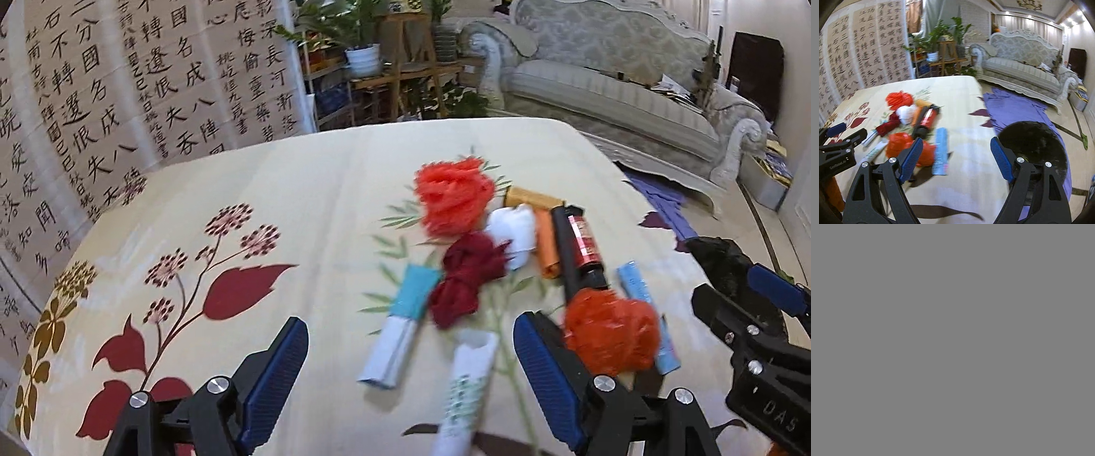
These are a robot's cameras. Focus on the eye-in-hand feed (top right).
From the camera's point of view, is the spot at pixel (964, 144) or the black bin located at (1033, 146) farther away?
The black bin located at (1033, 146).
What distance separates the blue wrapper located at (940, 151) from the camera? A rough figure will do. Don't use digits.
Seventeen centimetres.
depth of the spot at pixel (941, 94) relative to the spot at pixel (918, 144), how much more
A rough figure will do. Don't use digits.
Twenty-three centimetres.
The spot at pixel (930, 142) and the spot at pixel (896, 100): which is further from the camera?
The spot at pixel (896, 100).
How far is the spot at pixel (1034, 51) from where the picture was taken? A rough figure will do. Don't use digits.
One hundred thirty-six centimetres.
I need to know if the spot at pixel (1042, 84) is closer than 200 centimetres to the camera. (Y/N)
Y.
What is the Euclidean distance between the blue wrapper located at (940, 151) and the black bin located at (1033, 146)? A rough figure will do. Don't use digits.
Thirty-five centimetres.
